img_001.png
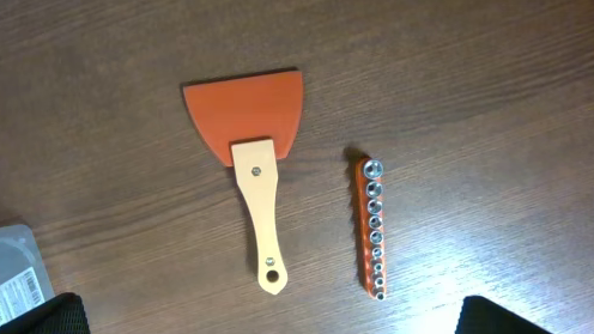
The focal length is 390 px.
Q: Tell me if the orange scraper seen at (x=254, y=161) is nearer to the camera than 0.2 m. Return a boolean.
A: False
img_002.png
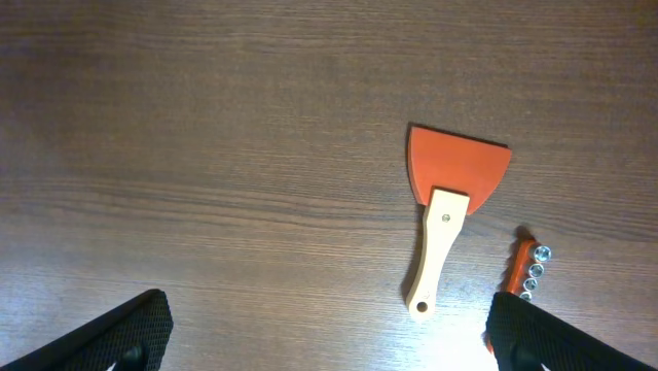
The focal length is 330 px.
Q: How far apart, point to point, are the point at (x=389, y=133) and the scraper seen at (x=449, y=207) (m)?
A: 0.089 m.
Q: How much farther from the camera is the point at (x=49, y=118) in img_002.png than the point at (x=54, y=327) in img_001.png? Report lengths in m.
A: 0.261 m.
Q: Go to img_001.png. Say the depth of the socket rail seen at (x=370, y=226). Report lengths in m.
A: 0.331 m.
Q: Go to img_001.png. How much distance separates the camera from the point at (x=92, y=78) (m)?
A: 0.313 m.
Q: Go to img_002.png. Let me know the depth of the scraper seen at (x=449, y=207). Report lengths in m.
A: 0.311 m.
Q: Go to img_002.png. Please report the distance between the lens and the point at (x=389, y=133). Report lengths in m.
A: 0.326 m.
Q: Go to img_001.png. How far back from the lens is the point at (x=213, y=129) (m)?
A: 0.316 m.
